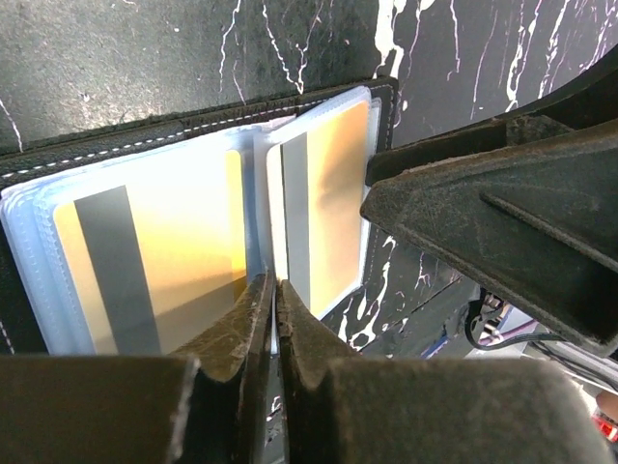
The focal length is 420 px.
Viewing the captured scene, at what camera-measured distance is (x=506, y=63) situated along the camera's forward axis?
24.5 cm

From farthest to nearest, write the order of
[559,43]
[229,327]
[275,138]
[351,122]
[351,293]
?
[559,43] → [351,293] → [351,122] → [275,138] → [229,327]

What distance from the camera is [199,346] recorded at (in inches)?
3.27

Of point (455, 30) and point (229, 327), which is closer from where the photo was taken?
point (229, 327)

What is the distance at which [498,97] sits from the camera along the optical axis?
0.256 m

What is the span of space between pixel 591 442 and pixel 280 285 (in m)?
0.110

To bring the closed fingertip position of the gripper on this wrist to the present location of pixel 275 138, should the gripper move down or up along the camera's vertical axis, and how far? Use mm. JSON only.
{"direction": "up", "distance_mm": 48}

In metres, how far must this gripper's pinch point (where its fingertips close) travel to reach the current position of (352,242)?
0.051

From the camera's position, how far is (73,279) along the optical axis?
3.84 inches

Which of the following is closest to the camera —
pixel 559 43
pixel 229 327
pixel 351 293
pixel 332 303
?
pixel 229 327

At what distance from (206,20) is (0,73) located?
0.051 m

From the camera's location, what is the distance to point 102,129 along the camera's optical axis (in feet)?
0.323

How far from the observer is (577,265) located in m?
0.128

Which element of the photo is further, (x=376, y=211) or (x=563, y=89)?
(x=563, y=89)

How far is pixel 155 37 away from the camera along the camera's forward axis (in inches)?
3.92

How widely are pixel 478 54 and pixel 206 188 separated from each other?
171 mm

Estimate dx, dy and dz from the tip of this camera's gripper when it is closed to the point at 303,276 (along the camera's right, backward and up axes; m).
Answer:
(0.011, -0.014, 0.002)

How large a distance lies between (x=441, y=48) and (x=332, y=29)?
0.074 meters

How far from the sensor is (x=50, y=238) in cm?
9.0

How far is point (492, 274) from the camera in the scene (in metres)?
0.132

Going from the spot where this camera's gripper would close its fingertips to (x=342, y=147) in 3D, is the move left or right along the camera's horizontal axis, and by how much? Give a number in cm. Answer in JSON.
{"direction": "right", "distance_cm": 2.5}

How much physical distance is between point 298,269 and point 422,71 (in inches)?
4.11

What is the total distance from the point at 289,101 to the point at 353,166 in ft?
0.132

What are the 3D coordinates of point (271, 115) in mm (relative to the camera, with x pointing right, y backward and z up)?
(-12, -133, 37)

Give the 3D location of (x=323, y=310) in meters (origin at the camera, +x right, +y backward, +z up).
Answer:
(0.006, -0.187, -0.035)

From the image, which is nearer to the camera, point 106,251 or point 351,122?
point 106,251

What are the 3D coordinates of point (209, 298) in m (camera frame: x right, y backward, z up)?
(-0.033, -0.135, -0.022)
